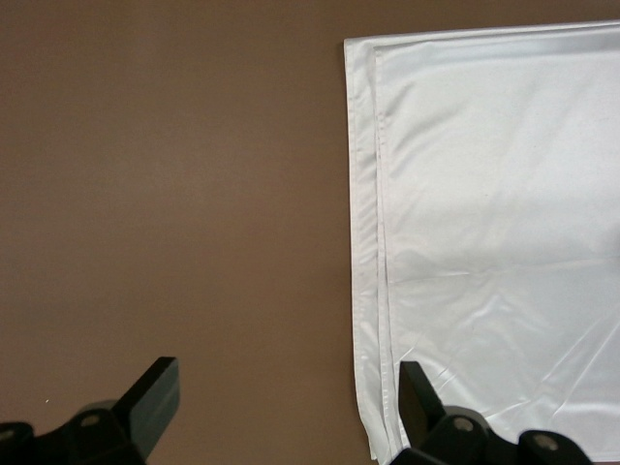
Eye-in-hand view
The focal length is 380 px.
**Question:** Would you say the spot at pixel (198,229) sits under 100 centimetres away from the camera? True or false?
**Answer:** True

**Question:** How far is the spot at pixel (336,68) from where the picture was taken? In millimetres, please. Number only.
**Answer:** 558

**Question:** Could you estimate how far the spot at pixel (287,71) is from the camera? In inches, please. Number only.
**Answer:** 22.0

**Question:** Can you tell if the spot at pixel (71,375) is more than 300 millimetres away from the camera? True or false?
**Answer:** True

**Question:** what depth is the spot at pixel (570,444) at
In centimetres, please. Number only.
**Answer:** 9.6

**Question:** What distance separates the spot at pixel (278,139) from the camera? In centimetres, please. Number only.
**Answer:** 57.1

